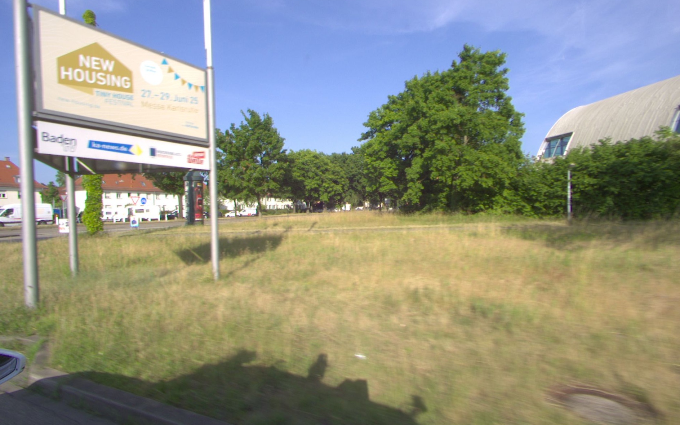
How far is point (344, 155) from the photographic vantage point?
58.0 meters

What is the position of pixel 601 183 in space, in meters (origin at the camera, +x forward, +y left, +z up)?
(20.84, -15.37, 1.62)

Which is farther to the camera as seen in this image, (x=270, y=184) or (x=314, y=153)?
(x=314, y=153)

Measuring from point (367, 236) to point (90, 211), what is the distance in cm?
1517

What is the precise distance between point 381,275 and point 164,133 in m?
5.24

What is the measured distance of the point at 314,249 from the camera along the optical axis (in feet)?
40.4

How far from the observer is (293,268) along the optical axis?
9066mm

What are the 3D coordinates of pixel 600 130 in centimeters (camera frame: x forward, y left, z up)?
(4371, -3195, 971)

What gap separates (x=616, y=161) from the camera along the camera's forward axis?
2082 centimetres

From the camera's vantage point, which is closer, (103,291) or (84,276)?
(103,291)

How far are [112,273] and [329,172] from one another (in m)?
40.2

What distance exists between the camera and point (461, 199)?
3327 centimetres

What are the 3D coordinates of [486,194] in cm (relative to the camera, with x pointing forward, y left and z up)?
(2773, -1144, 133)

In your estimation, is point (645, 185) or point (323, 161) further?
point (323, 161)

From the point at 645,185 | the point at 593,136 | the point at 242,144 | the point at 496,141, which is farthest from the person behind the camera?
the point at 593,136

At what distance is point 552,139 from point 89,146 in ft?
190

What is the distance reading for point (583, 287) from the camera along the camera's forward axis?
17.9 feet

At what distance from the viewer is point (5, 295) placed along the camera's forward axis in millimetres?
5792

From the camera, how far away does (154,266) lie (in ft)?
31.6

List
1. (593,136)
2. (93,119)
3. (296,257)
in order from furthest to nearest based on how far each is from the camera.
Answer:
(593,136) > (296,257) > (93,119)

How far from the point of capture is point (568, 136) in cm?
4871

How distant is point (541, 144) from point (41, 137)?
5892 cm

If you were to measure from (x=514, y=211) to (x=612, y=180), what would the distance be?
670cm
